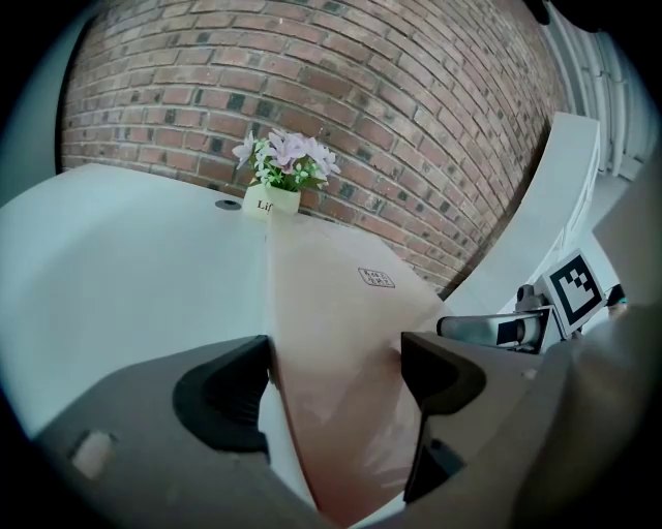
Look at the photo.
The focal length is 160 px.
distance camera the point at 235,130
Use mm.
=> About 271 millimetres.
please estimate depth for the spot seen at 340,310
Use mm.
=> Around 112 millimetres.
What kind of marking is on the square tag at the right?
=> It has a black-and-white blocky pattern, like a fiducial marker.
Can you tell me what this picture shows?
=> A gripper with dark-tipped jaws is at a pinkish sheet-like item on a white table, with potted flowers standing in front of a brick wall.
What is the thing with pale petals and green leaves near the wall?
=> A potted bunch of flowers
